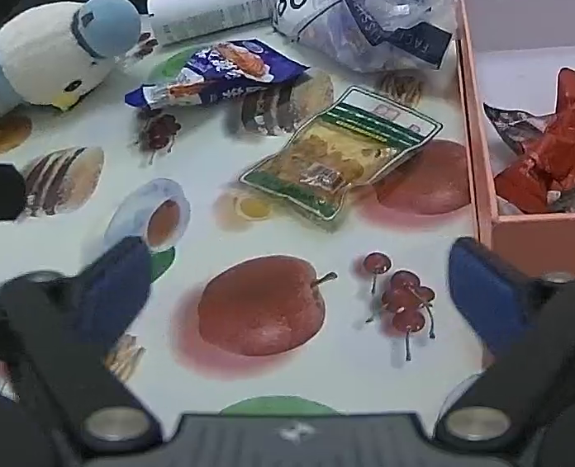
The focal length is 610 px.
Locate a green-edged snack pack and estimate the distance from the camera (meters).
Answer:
(344, 152), 0.480 meters

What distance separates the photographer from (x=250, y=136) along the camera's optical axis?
20.86 inches

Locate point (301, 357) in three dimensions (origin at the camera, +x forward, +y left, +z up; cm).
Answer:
(36.6, -0.8, -7.6)

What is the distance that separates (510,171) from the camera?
14.09 inches

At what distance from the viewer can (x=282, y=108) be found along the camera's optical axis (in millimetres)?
546

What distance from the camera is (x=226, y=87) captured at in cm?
55.0

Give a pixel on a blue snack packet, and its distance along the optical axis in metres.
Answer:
[220, 77], 0.543 metres

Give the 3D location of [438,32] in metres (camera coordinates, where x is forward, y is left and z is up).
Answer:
(0.485, -0.128, 0.166)

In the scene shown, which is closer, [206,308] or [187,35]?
[206,308]

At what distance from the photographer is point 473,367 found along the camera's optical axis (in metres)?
0.336

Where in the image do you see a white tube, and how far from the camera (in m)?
[225, 0], 0.634 m

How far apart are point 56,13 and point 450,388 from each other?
499 millimetres

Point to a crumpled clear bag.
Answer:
[372,12]

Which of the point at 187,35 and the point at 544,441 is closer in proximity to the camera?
the point at 544,441

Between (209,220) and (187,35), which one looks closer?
(209,220)

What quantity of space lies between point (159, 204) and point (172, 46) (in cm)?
26.2

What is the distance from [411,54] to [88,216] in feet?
1.009

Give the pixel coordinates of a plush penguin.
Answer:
(26, 69)

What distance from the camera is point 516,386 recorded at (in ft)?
0.224

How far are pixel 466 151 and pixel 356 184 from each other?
0.093 meters

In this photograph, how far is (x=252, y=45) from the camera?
2.020 feet

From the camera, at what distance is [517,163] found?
0.357 m
